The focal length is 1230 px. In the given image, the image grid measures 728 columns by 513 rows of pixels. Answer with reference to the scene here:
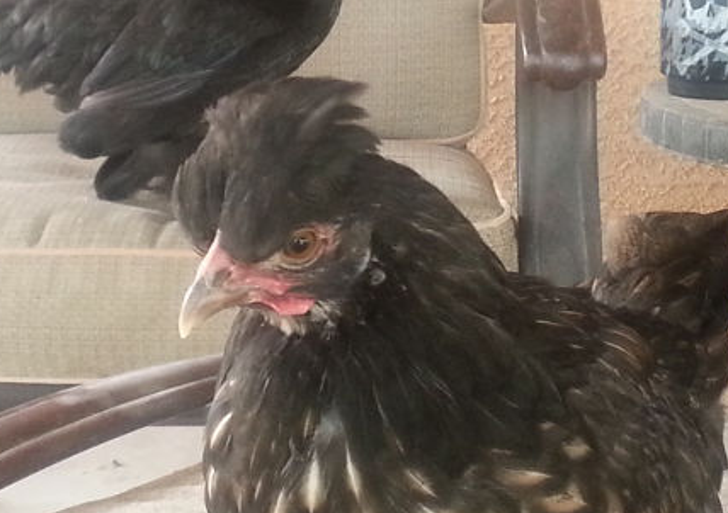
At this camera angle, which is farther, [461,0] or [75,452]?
[461,0]

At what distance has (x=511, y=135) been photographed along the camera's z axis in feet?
5.21

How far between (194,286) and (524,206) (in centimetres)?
61

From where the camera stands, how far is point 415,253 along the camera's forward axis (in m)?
0.50

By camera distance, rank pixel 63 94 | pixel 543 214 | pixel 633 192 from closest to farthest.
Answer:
pixel 543 214
pixel 63 94
pixel 633 192

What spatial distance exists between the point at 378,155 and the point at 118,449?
0.98 metres

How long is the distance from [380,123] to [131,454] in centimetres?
46

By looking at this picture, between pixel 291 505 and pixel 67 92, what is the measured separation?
78cm

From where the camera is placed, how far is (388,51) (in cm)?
138

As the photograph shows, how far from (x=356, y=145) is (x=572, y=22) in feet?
2.16

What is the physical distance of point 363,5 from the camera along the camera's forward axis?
1372mm

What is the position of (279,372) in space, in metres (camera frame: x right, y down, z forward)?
(-0.03, 0.05, 0.51)

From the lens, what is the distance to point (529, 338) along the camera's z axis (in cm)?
55

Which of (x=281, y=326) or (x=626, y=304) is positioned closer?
(x=281, y=326)

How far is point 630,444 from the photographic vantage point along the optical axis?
1.87 ft

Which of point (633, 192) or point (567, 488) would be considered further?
point (633, 192)

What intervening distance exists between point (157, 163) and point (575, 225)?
0.36 metres

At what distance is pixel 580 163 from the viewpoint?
3.37ft

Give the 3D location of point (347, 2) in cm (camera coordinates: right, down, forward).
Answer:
(-2, -29, 137)

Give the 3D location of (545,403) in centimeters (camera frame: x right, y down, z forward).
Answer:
(8, 6, 54)

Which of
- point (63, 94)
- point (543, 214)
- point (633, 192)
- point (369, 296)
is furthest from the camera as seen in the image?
point (633, 192)

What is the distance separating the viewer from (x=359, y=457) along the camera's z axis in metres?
0.50

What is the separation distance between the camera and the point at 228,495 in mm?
536
